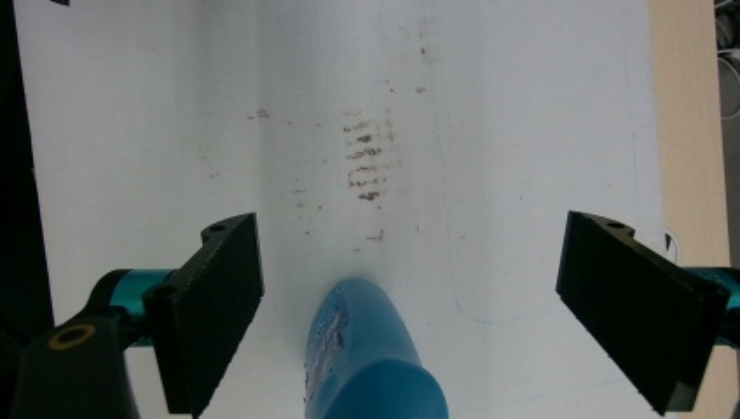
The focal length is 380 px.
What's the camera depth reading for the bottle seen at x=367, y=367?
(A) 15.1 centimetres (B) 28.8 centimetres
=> (A)
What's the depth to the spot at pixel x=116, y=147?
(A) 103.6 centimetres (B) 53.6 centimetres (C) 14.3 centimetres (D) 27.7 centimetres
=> (D)
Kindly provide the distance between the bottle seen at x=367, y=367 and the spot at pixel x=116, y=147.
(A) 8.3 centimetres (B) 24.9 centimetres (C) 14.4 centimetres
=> (B)
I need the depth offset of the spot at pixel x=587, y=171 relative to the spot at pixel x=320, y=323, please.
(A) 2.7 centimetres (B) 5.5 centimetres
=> (B)
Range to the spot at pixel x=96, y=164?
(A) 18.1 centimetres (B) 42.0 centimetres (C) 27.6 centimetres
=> (C)
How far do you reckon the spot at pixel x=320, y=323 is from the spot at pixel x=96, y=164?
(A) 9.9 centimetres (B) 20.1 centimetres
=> (B)
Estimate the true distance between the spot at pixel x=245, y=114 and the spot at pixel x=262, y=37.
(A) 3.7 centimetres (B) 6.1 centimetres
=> (B)
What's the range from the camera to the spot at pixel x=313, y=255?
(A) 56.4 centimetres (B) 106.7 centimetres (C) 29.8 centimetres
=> (C)
